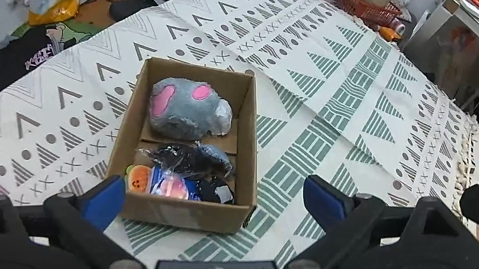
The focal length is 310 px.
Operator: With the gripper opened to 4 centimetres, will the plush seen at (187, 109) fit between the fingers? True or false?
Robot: False.
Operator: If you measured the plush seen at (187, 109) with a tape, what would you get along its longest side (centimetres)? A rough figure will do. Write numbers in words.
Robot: Eleven centimetres.
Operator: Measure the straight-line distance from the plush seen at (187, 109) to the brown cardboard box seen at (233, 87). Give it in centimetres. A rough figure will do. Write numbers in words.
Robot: Eight centimetres.
